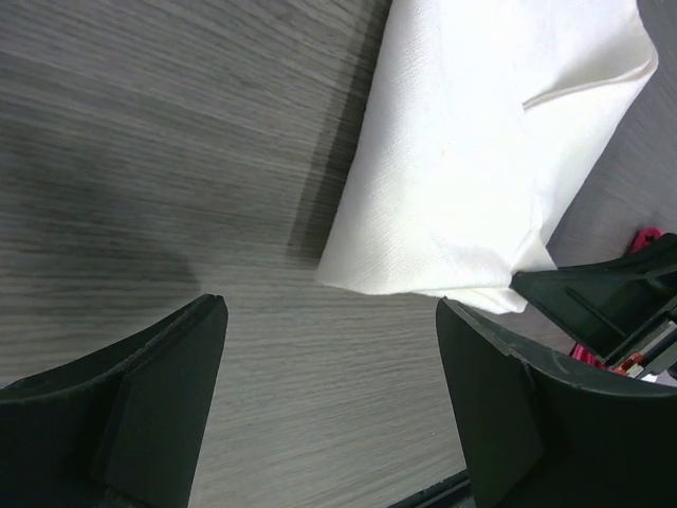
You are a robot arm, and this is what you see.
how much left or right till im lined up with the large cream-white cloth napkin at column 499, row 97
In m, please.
Right 0.090 m.
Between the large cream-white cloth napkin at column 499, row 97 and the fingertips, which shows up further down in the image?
The fingertips.
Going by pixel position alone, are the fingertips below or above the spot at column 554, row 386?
Above.
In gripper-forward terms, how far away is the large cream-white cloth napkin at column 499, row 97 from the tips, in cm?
Approx. 12.4 cm.
